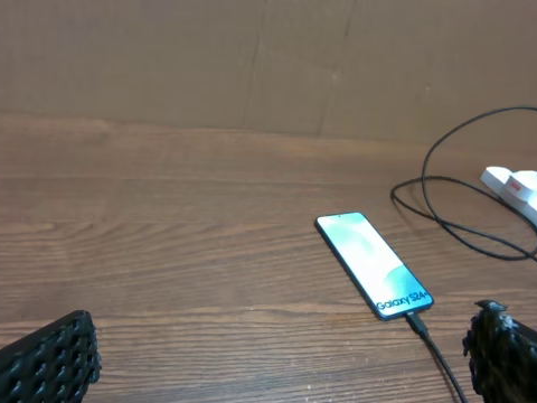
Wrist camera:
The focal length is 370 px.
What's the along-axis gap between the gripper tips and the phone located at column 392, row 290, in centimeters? 24.7 centimeters
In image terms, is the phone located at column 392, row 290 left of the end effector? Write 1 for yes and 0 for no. 0
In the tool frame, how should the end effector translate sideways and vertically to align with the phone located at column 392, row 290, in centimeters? 13.2 centimeters right, 19.1 centimeters down
